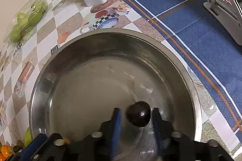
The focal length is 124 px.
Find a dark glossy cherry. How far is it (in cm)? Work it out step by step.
Pixel: (138, 116)
Endpoints: (125, 114), (151, 114)
Apparent size = 151 - 125 = 26 px
Actual size ≈ 2.5 cm
Distance = focal length × actual size / apparent size = 124 × 2.5 / 26 = 11.9 cm
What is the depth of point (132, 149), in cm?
13.7
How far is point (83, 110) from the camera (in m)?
0.160
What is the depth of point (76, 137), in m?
0.150
